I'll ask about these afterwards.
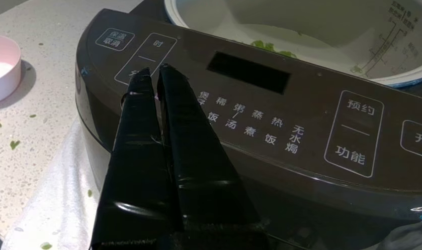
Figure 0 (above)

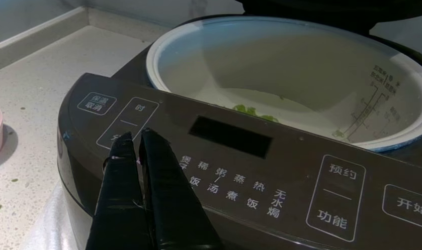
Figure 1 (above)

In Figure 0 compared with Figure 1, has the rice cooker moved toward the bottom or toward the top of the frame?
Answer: toward the top
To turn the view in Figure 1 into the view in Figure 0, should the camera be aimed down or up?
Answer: down
